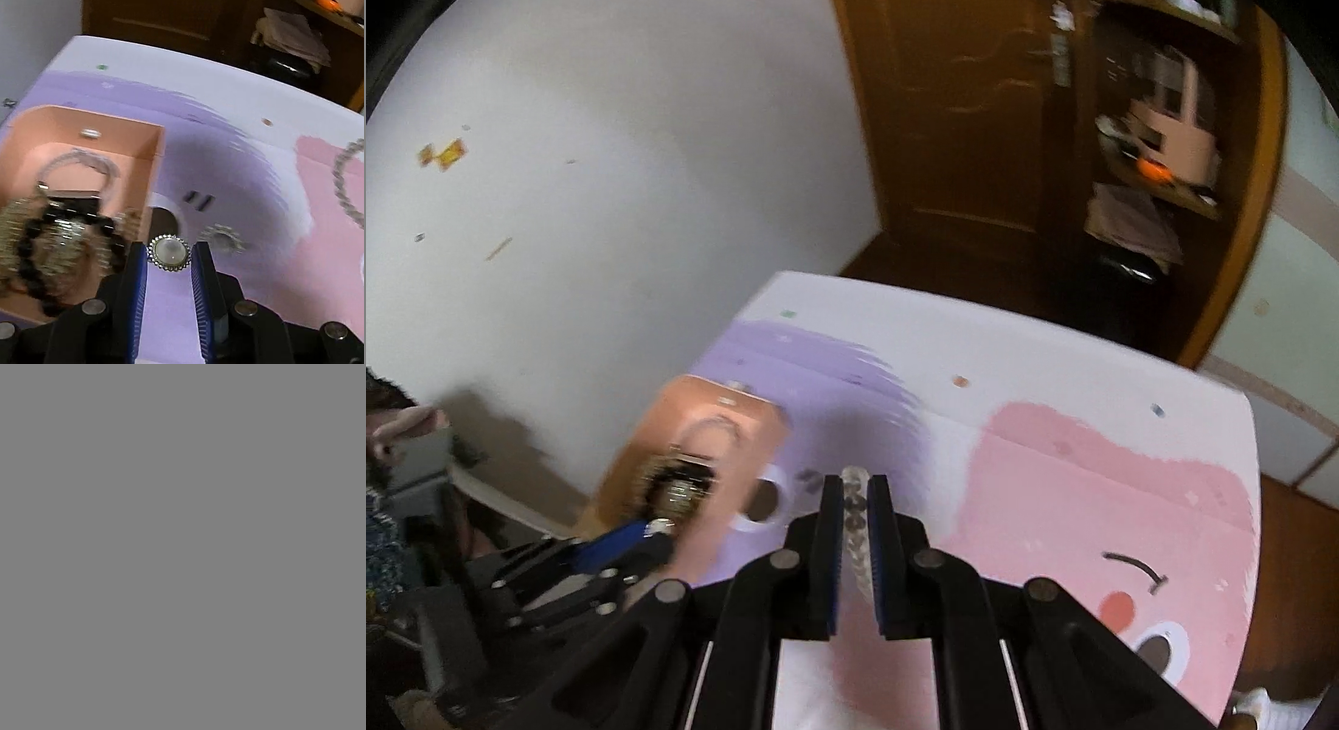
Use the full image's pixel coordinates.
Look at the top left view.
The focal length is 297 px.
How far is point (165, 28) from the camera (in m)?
1.475
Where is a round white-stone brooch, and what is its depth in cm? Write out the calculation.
Pixel: (168, 254)
Opposite edges: (168, 234), (168, 271)
Size in the image = 271 - 234 = 37 px
True size ≈ 1.7 cm
Distance = focal length * true size / size in the image = 297 * 1.7 / 37 = 13.6 cm
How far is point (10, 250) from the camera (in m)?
0.192
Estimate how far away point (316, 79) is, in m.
1.096
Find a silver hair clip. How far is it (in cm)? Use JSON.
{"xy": [221, 237], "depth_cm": 25.5}
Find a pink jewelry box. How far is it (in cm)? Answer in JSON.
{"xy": [47, 155], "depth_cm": 27.1}
